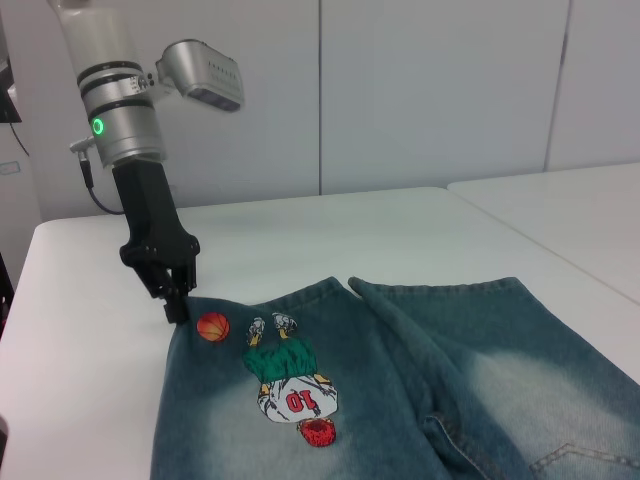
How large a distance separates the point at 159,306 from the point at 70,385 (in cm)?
12.9

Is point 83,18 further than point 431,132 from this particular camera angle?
No

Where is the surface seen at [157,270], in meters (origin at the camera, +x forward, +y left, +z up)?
(0.509, 0.142, -0.024)

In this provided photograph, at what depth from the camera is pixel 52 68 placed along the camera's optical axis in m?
0.743

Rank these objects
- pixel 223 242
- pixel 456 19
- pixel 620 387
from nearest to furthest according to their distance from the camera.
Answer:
1. pixel 620 387
2. pixel 223 242
3. pixel 456 19

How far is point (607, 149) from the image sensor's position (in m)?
1.019

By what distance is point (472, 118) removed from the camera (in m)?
0.922

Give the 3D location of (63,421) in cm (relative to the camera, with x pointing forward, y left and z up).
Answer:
(43.6, 18.7, -12.8)

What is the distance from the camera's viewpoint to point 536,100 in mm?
940

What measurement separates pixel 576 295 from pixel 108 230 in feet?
1.816

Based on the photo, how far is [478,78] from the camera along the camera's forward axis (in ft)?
2.945

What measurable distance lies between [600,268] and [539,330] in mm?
192

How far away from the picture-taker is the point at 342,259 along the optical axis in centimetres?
68.5

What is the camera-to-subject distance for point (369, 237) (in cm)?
74.5

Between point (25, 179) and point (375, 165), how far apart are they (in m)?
0.501

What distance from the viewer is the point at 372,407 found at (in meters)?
0.443

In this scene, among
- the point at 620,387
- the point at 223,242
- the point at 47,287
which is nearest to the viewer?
the point at 620,387

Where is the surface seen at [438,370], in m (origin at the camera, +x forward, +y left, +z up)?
(0.459, -0.085, -0.097)

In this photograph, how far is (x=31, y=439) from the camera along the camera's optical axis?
418mm

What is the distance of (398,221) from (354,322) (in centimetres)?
27.4

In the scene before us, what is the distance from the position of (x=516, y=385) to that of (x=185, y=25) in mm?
576

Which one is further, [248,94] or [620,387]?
[248,94]

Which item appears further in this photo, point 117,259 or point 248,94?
point 248,94
